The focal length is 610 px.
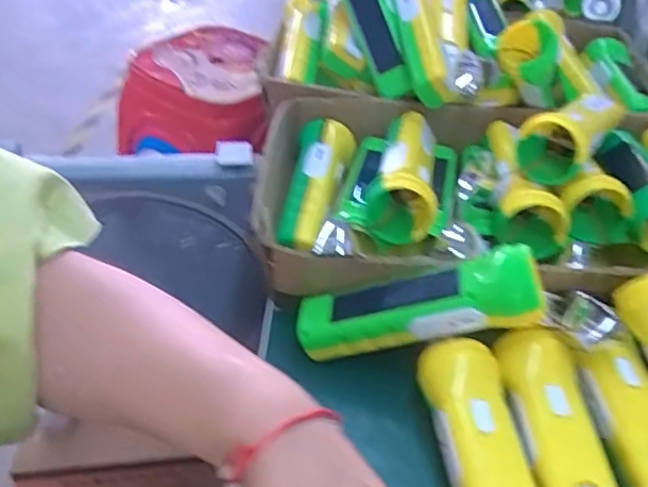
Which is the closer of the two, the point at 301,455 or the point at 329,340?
the point at 301,455

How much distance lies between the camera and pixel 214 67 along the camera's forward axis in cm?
123.5

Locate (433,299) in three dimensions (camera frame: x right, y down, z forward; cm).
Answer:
(7.0, 3.5, 39.2)

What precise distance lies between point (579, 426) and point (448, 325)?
96mm

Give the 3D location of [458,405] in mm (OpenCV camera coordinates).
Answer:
(80, 97, 370)

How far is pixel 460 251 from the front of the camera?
0.457 metres

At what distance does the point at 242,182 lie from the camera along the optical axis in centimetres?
72.9

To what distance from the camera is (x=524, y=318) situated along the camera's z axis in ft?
1.239

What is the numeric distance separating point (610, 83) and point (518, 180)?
0.925 feet

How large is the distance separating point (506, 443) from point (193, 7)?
2.649 meters

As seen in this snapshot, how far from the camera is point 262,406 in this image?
24.8 centimetres

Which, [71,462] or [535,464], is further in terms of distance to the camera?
[71,462]

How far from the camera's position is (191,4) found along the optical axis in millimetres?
2712

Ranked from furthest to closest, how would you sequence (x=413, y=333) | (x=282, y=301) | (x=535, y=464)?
(x=282, y=301) > (x=413, y=333) > (x=535, y=464)

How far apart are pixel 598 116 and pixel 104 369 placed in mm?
434

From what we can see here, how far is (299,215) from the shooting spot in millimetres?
485

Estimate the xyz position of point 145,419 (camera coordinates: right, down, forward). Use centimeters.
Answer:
(-7.8, 7.7, 27.5)

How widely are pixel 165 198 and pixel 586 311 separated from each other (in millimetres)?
515

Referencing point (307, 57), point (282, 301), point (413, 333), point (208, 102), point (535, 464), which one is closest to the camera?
point (535, 464)

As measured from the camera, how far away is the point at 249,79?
3.992 ft

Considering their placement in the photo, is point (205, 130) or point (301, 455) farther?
point (205, 130)

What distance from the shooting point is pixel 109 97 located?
2.286 metres

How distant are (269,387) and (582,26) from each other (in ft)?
2.257
